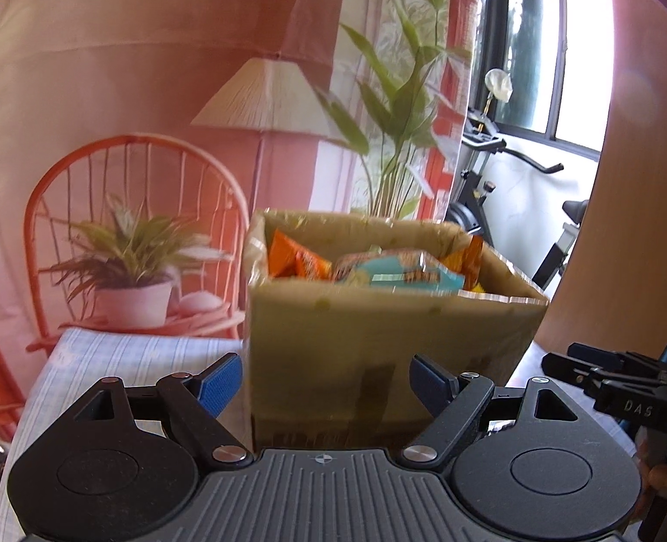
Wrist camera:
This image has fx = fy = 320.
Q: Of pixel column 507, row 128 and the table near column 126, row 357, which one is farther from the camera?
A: pixel column 507, row 128
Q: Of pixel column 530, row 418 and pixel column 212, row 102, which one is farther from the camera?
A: pixel column 212, row 102
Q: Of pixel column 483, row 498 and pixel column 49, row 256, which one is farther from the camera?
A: pixel column 49, row 256
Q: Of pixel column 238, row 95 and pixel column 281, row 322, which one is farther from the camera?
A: pixel column 238, row 95
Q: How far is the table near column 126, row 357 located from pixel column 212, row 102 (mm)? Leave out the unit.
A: 400
